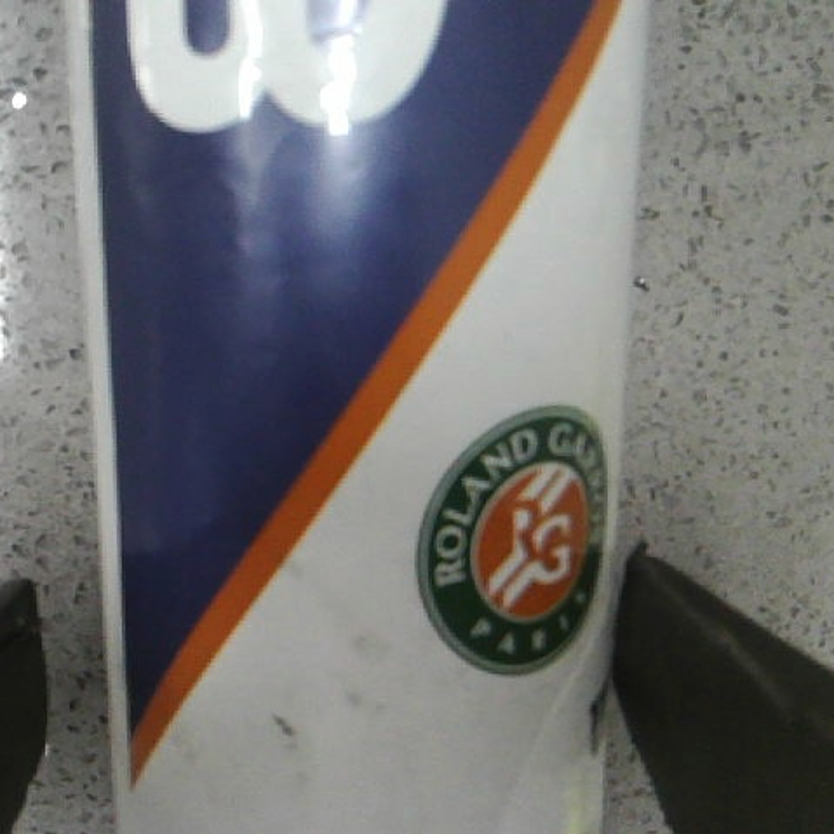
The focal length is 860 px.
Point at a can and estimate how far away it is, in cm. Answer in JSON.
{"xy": [357, 208], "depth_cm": 8.3}
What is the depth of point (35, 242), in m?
0.147
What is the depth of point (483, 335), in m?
0.087
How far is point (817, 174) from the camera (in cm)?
17.2
